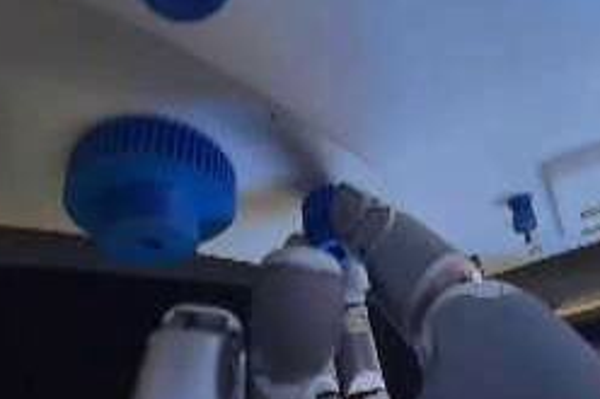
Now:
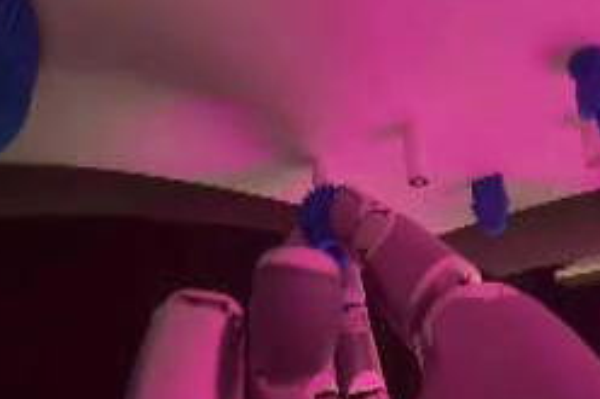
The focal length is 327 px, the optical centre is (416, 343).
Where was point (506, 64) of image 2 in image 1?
[470, 210]
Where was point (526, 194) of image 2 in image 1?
[496, 266]
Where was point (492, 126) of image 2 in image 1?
[465, 236]
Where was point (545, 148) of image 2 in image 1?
[503, 241]
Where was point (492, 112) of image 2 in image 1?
[464, 229]
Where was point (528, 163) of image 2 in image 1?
[493, 249]
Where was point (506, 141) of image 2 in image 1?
[476, 241]
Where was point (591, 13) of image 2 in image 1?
[514, 184]
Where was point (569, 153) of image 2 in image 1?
[521, 241]
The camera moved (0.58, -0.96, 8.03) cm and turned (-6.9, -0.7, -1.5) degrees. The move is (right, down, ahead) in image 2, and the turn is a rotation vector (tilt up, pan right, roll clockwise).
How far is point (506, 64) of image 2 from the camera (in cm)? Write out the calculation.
Match in image 1: (470, 210)
Lens distortion: too large to triangulate
Estimated depth ≈ 8.5 cm
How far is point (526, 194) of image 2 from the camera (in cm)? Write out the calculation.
Match in image 1: (496, 266)
Lens distortion: too large to triangulate
Estimated depth ≈ 20.5 cm
